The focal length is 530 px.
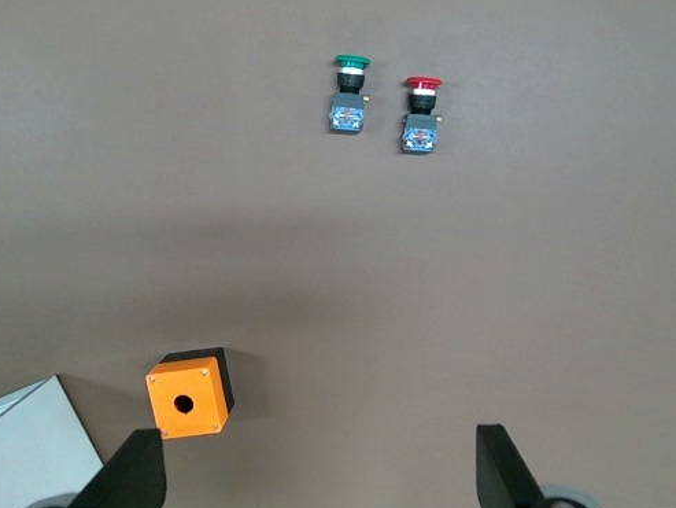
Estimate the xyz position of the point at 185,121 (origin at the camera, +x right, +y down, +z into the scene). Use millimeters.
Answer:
(-170, -149, 597)

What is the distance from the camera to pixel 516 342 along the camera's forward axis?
631 millimetres

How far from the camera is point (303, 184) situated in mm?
605

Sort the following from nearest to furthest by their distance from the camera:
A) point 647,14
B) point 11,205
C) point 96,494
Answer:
point 96,494
point 647,14
point 11,205

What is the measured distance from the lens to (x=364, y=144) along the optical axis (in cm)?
59.3

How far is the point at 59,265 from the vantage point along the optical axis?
63.8 cm

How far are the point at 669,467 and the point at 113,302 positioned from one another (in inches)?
28.30

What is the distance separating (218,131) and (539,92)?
359 mm

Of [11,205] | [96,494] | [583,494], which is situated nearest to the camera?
[96,494]

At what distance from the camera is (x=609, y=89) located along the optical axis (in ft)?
1.86

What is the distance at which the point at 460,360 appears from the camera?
25.15 inches

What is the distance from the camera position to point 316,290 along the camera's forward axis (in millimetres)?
629

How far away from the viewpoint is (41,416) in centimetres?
61.4

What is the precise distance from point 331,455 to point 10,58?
0.59m

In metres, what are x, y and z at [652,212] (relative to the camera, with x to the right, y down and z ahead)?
(0.360, -0.048, 0.592)

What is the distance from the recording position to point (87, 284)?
641mm

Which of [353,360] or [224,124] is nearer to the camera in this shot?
[224,124]

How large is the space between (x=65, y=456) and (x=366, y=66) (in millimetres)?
561

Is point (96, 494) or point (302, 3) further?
point (302, 3)

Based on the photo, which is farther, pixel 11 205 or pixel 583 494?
pixel 583 494

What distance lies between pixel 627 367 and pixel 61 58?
0.75m

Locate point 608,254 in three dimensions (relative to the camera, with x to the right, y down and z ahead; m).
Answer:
(0.314, 0.001, 0.604)

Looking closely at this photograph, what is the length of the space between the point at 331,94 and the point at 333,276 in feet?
0.68
